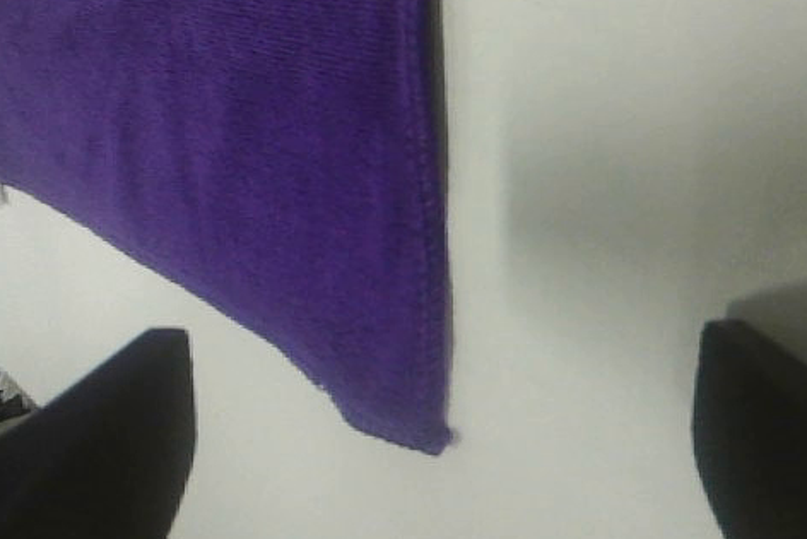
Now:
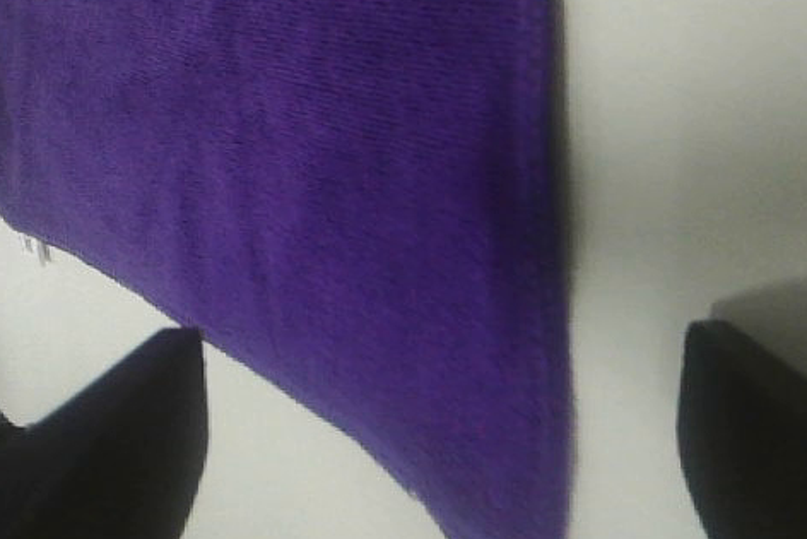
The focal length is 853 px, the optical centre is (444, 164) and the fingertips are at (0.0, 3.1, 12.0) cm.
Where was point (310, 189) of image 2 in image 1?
[232, 111]
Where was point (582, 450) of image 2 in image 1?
[458, 332]
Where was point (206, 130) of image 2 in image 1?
[141, 62]
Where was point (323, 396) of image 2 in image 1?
[248, 307]
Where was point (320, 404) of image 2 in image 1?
[245, 315]
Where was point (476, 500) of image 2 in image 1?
[369, 384]
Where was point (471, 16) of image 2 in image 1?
out of view
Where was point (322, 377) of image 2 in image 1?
[246, 289]
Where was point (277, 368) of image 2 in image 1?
[208, 285]
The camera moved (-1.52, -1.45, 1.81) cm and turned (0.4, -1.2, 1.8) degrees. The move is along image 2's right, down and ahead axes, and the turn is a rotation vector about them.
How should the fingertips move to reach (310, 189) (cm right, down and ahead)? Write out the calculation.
Same point in image 1: (232, 111)
Lens distortion: small
Corrected for the turn = (232, 111) rotated by (-0.4, 1.2, -1.8) degrees = (249, 124)
Shift in y = 124 - 189 = -65 px
Pixels from centre = 124 - 164 = -40 px
Depth = (focal length × move down - pixels from centre × move ahead) / shift = (853 × (-1.45) - (-40) × 1.81) / (-65) = (-1236.85 - (-72.4)) / (-65) = -1164.45 / (-65) = 17.9 cm
Right of the camera = (x - centre x) × depth / focal length = (310 - 444) × 17.9 / 853 = -2.8 cm
Down from the camera = (y - centre y) × depth / focal length = (189 - 164) × 17.9 / 853 = 0.5 cm
Offset = (right, down, depth) - fingertips = (-2.8, 0.5, 17.9) - (0.0, 3.1, 12.0) = (-2.8, -2.6, 5.9) cm
Between the fingers? no
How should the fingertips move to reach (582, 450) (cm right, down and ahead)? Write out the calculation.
Same point in image 1: (458, 332)
Lens distortion: small
Corrected for the turn = (458, 332) rotated by (-0.4, 1.2, -1.8) degrees = (481, 337)
Shift in y = 337 - 450 = -113 px
Pixels from centre = 337 - 164 = 173 px
Depth = (focal length × move down - pixels from centre × move ahead) / shift = (853 × (-1.45) - 173 × 1.81) / (-113) = (-1236.85 - 313.13) / (-113) = -1549.98 / (-113) = 13.7 cm
Right of the camera = (x - centre x) × depth / focal length = (582 - 444) × 13.7 / 853 = 2.2 cm
Down from the camera = (y - centre y) × depth / focal length = (450 - 164) × 13.7 / 853 = 4.6 cm
Offset = (right, down, depth) - fingertips = (2.2, 4.6, 13.7) - (0.0, 3.1, 12.0) = (2.2, 1.5, 1.7) cm
Between the fingers? no
